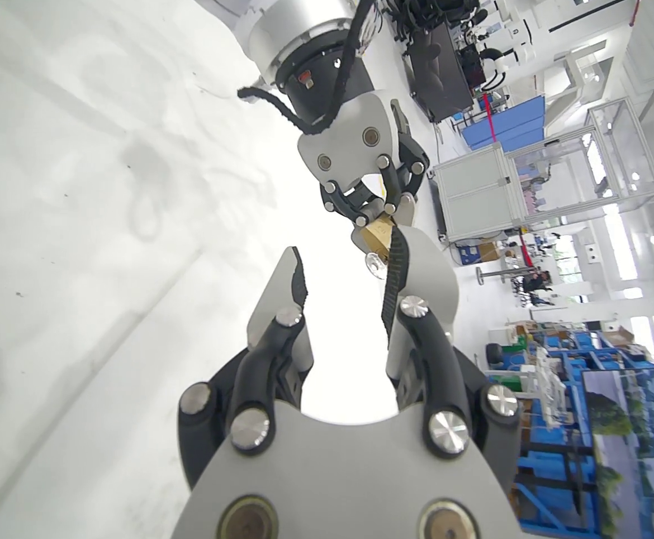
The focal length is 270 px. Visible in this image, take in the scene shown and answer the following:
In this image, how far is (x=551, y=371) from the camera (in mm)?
2480

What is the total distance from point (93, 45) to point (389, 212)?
0.34 meters

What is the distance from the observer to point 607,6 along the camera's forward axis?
13.157ft

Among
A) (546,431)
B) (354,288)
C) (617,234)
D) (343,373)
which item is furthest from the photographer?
(617,234)

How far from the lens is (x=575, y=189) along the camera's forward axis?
8.111 ft

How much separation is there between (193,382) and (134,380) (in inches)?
2.07

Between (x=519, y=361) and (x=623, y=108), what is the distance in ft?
11.06

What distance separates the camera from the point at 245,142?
1.190ft

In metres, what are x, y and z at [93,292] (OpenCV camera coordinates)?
(-0.196, 0.020, 0.223)

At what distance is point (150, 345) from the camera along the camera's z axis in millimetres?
247

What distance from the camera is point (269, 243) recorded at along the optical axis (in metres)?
0.37

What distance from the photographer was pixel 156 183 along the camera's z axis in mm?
272

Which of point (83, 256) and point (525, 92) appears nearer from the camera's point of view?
point (83, 256)

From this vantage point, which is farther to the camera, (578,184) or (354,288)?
(578,184)

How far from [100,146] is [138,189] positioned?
5.0 cm

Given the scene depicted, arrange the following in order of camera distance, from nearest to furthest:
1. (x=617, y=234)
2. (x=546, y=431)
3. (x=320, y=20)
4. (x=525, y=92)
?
(x=320, y=20), (x=546, y=431), (x=617, y=234), (x=525, y=92)

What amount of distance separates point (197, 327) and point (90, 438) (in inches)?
4.64

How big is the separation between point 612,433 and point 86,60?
258.4cm

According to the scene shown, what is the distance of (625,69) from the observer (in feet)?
15.36

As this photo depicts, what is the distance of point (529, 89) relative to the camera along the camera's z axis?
19.896 feet

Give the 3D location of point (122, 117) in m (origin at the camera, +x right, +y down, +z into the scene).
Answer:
(-0.208, -0.153, 0.254)

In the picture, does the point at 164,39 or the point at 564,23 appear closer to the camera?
the point at 164,39

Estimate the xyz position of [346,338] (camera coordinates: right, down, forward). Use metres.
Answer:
(0.037, 0.114, 0.450)
